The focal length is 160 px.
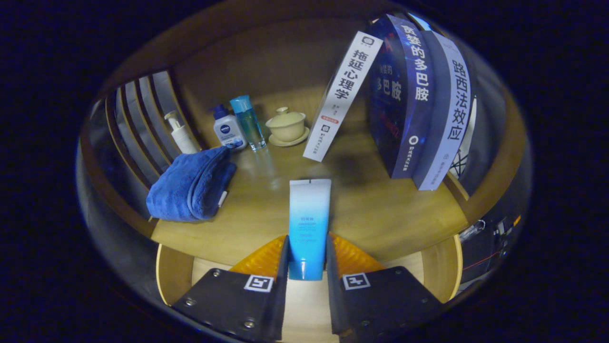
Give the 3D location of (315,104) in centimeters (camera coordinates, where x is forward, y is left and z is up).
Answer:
(33.5, -1.7, 20.2)

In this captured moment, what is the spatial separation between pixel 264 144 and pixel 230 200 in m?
0.175

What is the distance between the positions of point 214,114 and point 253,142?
4.83 inches

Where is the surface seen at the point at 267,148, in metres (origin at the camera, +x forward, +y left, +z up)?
(0.331, 0.091, 0.074)

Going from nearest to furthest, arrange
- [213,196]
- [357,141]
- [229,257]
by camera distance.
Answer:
[229,257] → [213,196] → [357,141]

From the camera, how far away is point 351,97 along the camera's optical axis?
0.167m

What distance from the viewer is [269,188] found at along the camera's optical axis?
230 millimetres

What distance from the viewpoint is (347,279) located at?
0.203 ft

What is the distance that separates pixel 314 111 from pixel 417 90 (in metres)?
0.277

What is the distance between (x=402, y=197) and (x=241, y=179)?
25.6 cm

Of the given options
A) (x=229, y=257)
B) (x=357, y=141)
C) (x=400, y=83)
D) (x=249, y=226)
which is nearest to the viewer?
(x=400, y=83)

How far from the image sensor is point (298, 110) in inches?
13.64

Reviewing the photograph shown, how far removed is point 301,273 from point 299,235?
4.1cm

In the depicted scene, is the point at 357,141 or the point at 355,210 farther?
the point at 357,141

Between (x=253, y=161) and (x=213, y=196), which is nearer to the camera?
(x=213, y=196)

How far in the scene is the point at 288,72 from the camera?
267 mm

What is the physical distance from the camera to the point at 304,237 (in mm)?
125

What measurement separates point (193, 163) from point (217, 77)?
25.2 centimetres

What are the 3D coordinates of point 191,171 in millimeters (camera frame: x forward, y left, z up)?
(199, 188, 12)

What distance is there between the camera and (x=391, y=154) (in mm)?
197

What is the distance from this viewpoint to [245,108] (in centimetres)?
25.5

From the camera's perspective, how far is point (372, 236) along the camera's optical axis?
14.7cm
